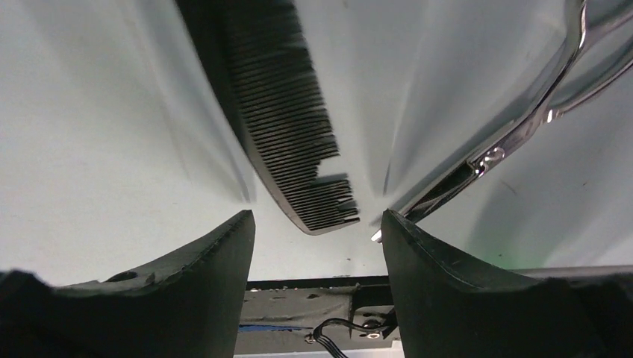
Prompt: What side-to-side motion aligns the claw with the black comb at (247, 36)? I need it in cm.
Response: Centering the tool tip on the black comb at (247, 36) calls for a sideways translation of 2.2 centimeters left.

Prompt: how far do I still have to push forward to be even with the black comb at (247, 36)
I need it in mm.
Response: To be level with the black comb at (247, 36), the gripper must still advance 15 millimeters.

